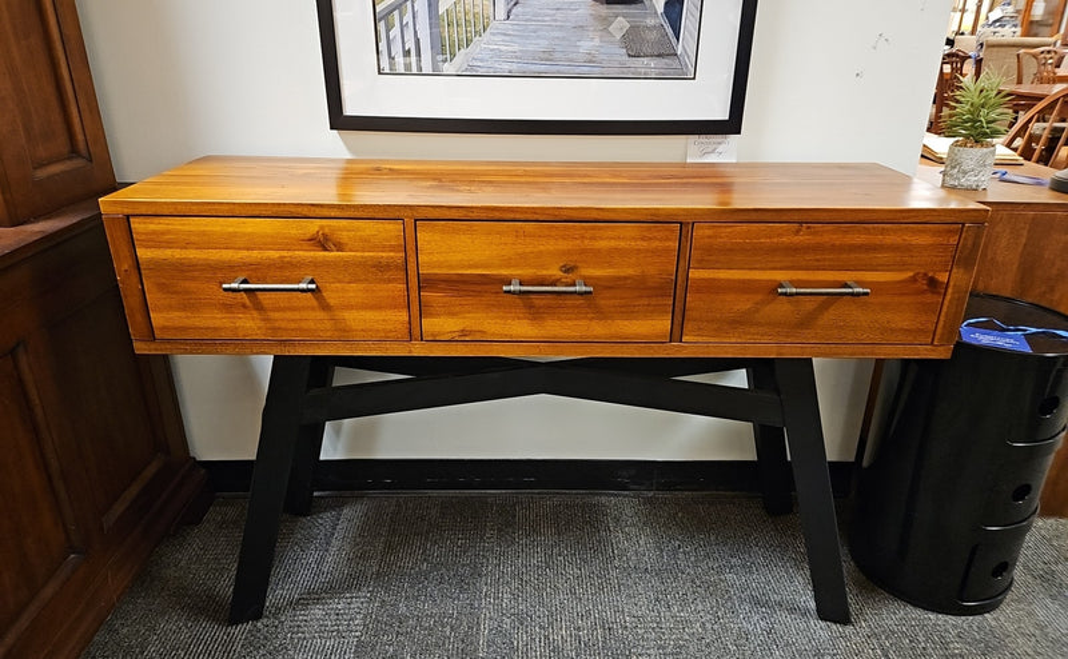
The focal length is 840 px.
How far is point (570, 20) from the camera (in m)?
1.580
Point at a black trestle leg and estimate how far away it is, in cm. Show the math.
Position in the image: (812, 487)
Opposite edges: (790, 359), (836, 620)
Size in the image = sqrt((836 - 790)**2 + (620 - 359)**2) = 265 px
True size ~ 48.6 cm
Depth = focal length * true size / size in the image = 840 * 48.6 / 265 = 154.1 cm
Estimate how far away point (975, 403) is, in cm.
148.8
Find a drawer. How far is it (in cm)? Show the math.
Position in the image: (274, 258)
Opposite edges: (140, 268), (405, 284)
Size in the image = sqrt((405 - 140)**2 + (284 - 268)**2) = 265 px
True size ~ 41.5 cm
Depth = focal length * true size / size in the image = 840 * 41.5 / 265 = 131.5 cm
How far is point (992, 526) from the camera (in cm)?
155.6
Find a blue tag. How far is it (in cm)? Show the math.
Position in the image: (995, 339)
Opposite edges: (960, 332), (1029, 346)
Size in the image = sqrt((1029 - 960)**2 + (346 - 332)**2) = 70 px
True size ~ 12.5 cm
Depth = focal length * true size / size in the image = 840 * 12.5 / 70 = 150.0 cm
